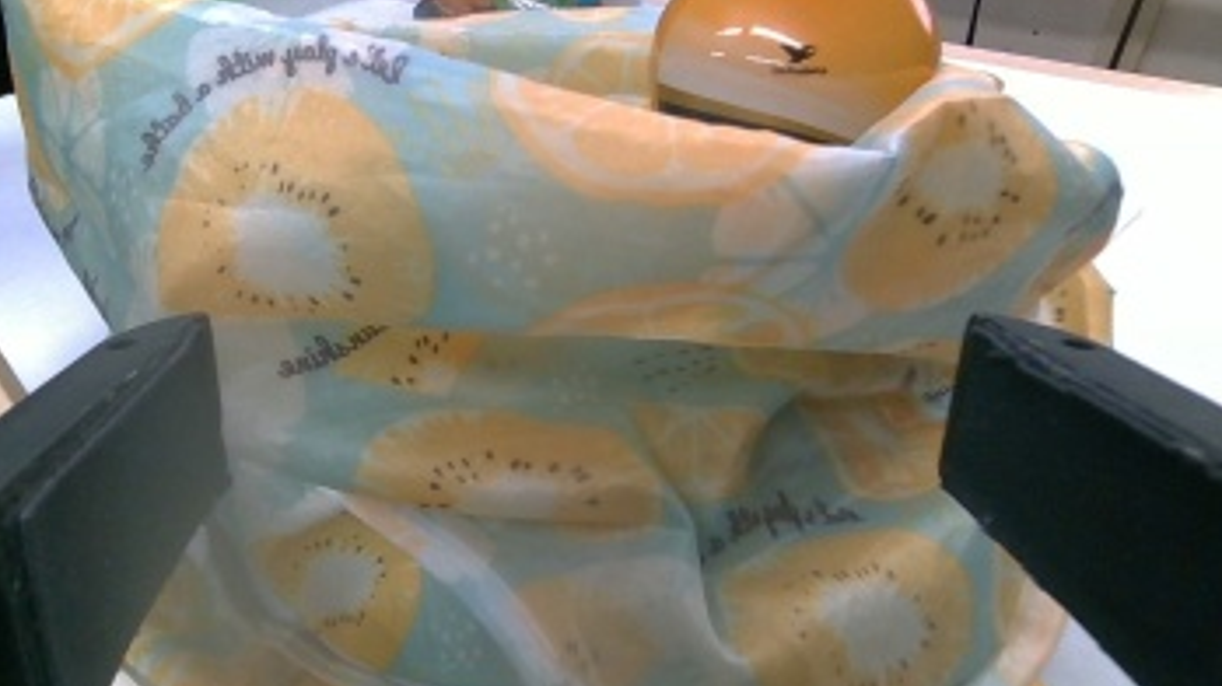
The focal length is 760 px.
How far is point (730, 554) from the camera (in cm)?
11.8
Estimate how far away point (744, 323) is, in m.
0.100
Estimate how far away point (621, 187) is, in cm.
8.3
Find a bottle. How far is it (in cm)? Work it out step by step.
Pixel: (793, 19)
Edges: (670, 7), (926, 7)
Apparent size = 926 - 670 = 256 px
Real size: about 5.1 cm
Depth = focal length * real size / apparent size = 760 * 5.1 / 256 = 15.1 cm
